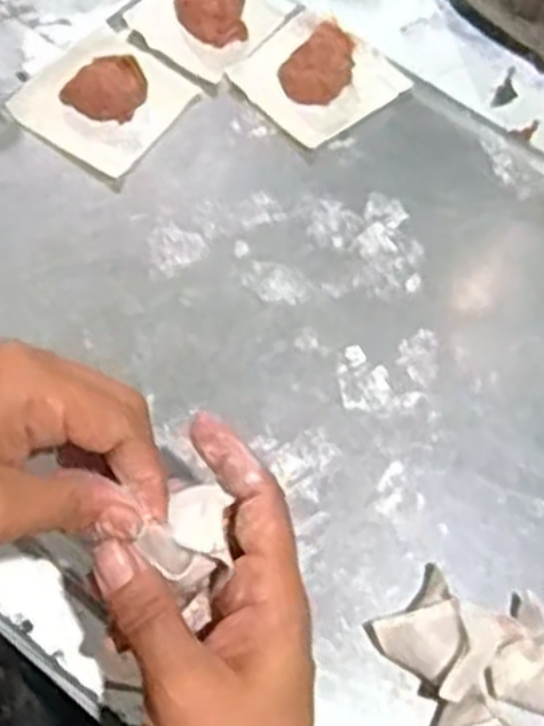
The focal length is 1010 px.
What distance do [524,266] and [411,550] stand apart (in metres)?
0.165

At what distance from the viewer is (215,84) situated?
55.2 centimetres

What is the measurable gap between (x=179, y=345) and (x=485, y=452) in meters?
0.152

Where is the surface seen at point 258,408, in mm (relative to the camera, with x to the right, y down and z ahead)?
(-7, 21, 471)

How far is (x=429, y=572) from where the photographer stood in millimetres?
447

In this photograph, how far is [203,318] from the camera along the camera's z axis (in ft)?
1.621

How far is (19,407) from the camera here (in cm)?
30.8

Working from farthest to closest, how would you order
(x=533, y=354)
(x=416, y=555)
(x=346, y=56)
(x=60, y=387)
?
(x=346, y=56) > (x=533, y=354) > (x=416, y=555) > (x=60, y=387)

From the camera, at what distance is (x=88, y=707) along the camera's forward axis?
0.413 metres

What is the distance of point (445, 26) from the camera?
0.601 m

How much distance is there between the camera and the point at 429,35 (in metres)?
0.596

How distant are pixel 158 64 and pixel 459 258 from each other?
19.4 cm

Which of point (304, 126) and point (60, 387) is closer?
point (60, 387)

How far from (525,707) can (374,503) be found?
10.2 centimetres

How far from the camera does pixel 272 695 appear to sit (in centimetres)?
32.1

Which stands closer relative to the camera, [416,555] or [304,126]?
[416,555]

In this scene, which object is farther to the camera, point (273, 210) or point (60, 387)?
point (273, 210)

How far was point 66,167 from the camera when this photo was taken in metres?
0.520

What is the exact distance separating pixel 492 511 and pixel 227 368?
13.7 cm

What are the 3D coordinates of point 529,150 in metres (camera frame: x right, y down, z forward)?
(0.140, -0.117, 0.560)

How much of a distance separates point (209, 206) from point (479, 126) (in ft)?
0.523

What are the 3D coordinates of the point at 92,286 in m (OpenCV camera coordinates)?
(-0.090, -0.038, 0.496)

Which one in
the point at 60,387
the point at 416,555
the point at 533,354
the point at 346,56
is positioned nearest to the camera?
the point at 60,387
